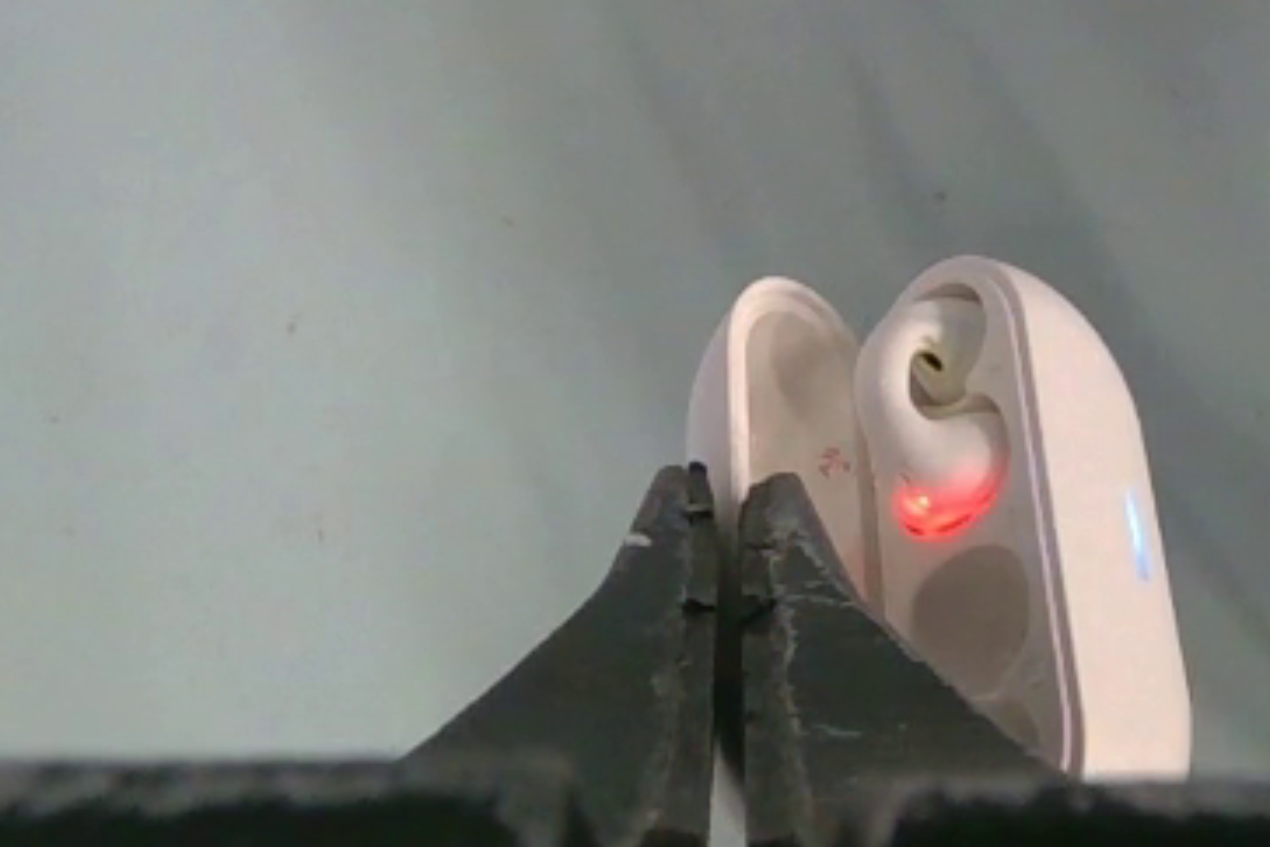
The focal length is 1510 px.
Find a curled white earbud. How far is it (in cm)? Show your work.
Location: (935, 414)
Edge pixels: (880, 427), (994, 408)
Size in pixels = sqrt((994 - 880)^2 + (427 - 408)^2) = 116 px
Actual size: about 1.1 cm
Depth = focal length * actual size / size in pixels = 1510 * 1.1 / 116 = 14.3 cm
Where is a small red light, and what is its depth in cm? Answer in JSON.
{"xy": [935, 512], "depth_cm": 13.7}
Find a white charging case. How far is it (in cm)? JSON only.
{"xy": [1026, 600], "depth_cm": 12.7}
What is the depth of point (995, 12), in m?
0.558
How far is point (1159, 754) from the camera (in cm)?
12.0
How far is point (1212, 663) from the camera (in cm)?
45.0
